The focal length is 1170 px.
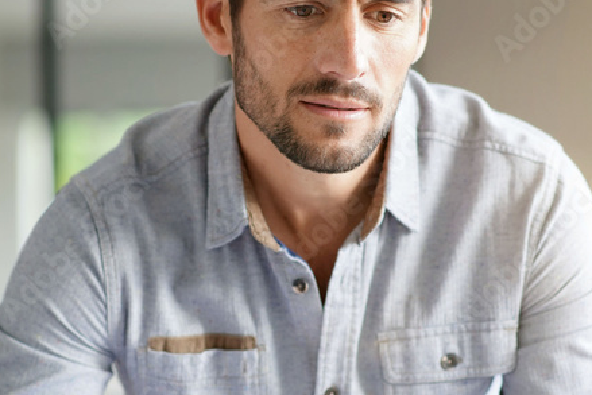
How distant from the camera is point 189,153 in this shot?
156 centimetres

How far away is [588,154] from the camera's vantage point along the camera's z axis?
2430 millimetres

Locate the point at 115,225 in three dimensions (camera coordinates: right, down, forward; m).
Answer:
(-0.22, 0.03, 1.44)

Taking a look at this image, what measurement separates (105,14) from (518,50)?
1011mm

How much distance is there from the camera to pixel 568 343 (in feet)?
4.65

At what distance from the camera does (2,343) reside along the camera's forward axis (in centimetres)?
133

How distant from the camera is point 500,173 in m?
1.51

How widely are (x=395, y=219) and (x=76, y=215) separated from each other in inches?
15.8

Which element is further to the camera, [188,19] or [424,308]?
[188,19]

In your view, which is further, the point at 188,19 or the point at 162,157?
the point at 188,19

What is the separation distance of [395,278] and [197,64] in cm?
153

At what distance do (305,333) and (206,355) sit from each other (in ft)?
0.41

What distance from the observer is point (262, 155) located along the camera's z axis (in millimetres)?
1566

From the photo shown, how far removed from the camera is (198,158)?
156cm

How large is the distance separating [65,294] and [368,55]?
0.46 meters

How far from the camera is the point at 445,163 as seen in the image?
5.09ft

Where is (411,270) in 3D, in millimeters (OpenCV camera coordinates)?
(145, 92, 1491)

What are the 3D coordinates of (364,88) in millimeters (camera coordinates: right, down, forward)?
(81, -130, 1413)

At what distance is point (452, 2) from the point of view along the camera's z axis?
2463 millimetres

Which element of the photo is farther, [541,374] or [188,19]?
[188,19]

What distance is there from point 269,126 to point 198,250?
18cm
